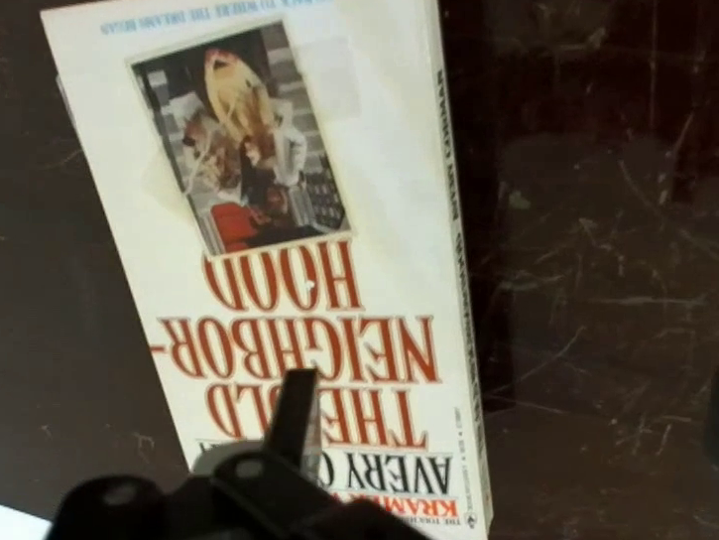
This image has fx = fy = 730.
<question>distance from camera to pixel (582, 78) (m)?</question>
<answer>Estimated at 0.211 m.</answer>
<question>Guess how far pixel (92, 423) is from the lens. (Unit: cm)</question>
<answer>Approximately 34.8 cm.</answer>
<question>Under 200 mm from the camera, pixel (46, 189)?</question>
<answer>No.</answer>
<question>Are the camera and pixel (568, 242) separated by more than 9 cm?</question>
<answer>Yes.</answer>
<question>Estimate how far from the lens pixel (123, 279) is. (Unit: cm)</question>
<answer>The depth is 30.2 cm.</answer>
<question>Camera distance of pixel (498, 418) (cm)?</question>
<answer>About 27.1 cm.</answer>
